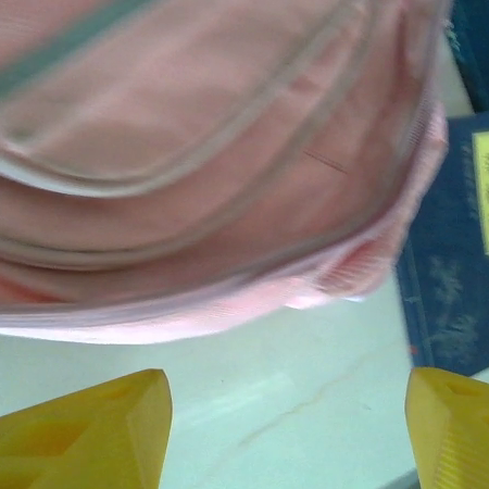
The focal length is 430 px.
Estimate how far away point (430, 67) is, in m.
0.208
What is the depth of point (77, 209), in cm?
13.8
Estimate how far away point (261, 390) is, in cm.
22.6
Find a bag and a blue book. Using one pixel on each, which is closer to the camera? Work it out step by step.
Bag: pixel (177, 155), depth ≈ 15.0 cm
Blue book: pixel (472, 314), depth ≈ 30.7 cm
Compare the depths: 15.0 < 30.7
Answer: bag
